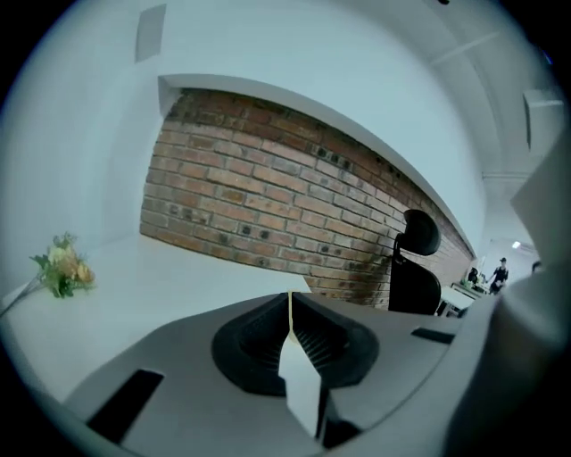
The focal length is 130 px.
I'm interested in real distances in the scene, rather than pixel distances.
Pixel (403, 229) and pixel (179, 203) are 123.8 cm apart.
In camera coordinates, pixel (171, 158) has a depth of 42.2 cm.
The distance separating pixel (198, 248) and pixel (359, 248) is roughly 77.4 cm.
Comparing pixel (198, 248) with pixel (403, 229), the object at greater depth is pixel (403, 229).
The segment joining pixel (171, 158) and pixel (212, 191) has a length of 24.4 cm.
